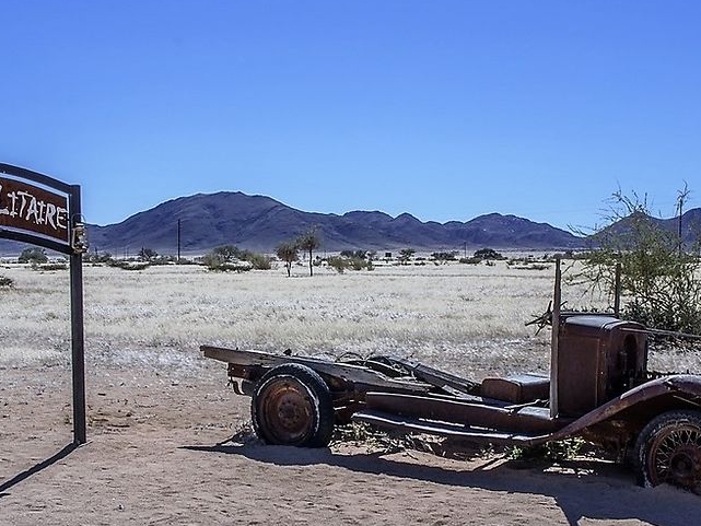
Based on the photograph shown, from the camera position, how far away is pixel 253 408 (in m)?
9.20

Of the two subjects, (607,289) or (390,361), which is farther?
(607,289)

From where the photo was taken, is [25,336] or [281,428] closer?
[281,428]

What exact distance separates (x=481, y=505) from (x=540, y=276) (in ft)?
164

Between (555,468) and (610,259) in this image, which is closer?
(555,468)

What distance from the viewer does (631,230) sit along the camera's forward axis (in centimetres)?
2008

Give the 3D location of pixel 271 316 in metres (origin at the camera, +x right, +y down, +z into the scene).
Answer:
(-2.17, 1.48, 24.80)

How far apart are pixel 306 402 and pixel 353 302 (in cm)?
2207

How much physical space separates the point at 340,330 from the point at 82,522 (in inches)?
549

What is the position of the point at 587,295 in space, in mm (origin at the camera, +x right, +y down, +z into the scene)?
(8582, 1190, 32820)

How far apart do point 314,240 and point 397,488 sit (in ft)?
206

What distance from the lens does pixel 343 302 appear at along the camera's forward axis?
3105 centimetres

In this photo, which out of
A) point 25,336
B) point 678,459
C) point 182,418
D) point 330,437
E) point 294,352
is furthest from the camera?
point 25,336

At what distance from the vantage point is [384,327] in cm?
2143

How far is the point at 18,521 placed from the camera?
22.1 feet

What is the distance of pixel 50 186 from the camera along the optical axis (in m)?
9.38

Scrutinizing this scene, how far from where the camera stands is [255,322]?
23275 mm

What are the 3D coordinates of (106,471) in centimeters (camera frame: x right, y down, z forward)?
(-224, 192, 821)

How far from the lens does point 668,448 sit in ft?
23.7

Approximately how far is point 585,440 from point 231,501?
3.21 metres

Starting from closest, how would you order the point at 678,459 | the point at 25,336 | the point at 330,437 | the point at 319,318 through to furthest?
the point at 678,459
the point at 330,437
the point at 25,336
the point at 319,318

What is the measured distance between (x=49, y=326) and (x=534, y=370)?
1263cm

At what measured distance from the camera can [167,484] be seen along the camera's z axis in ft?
25.2
